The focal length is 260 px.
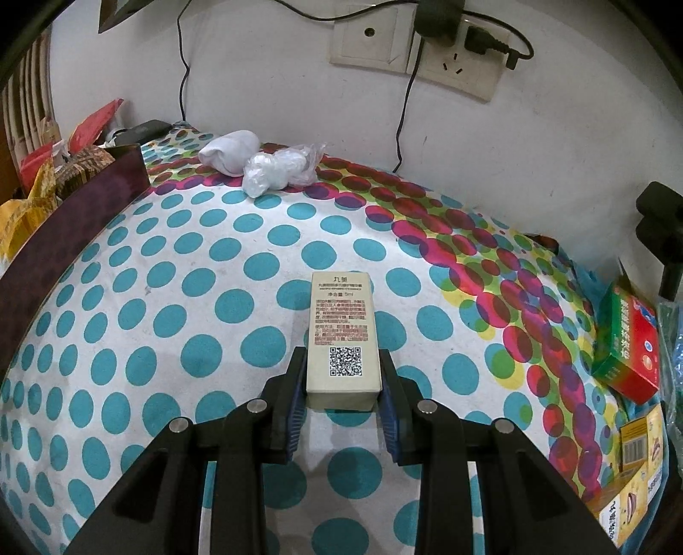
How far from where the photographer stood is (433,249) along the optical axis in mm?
195

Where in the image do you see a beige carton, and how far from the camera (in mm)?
[344,342], 107 mm

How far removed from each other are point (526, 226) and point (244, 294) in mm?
288

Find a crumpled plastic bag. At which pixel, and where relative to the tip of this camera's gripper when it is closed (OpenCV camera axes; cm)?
(278, 169), offset (-5.5, -14.0, 7.6)

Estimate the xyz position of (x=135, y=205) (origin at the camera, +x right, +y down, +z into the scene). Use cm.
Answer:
(-21.9, -9.0, 20.6)

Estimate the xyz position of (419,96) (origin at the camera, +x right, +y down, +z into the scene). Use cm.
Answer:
(7.7, -19.1, 19.9)

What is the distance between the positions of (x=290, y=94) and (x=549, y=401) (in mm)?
394

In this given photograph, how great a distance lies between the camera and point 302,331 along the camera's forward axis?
0.461ft

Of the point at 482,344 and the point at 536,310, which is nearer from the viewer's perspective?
the point at 482,344

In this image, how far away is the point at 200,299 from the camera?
146 mm

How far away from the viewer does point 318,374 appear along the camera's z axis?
3.86 inches

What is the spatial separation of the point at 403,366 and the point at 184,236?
185mm

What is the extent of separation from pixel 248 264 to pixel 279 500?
14.0cm

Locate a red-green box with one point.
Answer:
(632, 342)

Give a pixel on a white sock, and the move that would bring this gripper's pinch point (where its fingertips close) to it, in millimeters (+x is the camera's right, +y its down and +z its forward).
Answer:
(231, 152), offset (-106, -168, 82)

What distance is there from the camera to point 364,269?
17.4 cm

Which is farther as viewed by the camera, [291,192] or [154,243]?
[291,192]

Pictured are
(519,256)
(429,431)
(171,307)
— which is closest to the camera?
(429,431)

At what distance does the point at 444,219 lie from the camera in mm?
226

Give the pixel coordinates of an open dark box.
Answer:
(73, 222)

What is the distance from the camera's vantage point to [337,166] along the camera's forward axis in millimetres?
272

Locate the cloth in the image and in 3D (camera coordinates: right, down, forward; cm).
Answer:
[171, 299], at (-10.8, 0.6, 14.3)

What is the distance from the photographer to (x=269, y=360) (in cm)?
12.8
